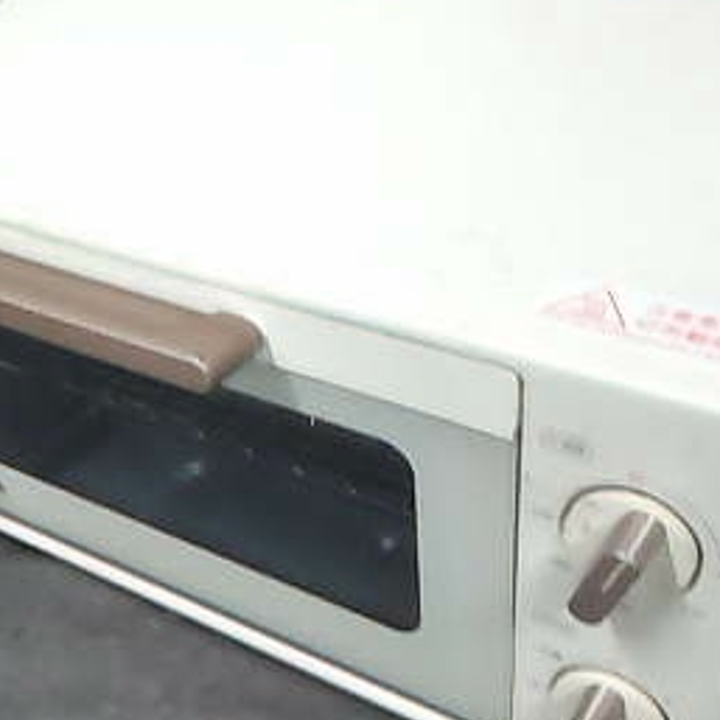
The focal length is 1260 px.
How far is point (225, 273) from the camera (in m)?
0.364
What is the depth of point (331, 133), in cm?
40.7
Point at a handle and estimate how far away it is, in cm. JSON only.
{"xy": [175, 345], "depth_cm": 36.1}
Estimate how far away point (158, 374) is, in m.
0.369
